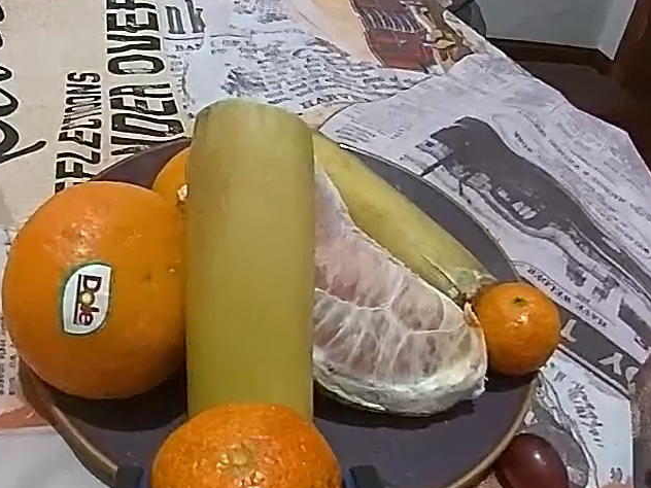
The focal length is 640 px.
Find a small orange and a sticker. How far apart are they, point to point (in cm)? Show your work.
Small orange: at (520, 327), depth ≈ 20.1 cm
Sticker: at (86, 295), depth ≈ 16.3 cm
Offset in the image plane ≈ 13.5 cm
Depth offset = 20.1 - 16.3 = 3.8 cm
Total distance = √(offset in the image plane² + depth offset²) = √(13.5² + 3.8²) = 14.0 cm
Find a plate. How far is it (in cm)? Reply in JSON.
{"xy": [430, 462], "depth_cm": 19.1}
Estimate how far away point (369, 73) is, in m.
0.41
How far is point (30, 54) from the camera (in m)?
0.41
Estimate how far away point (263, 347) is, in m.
0.16
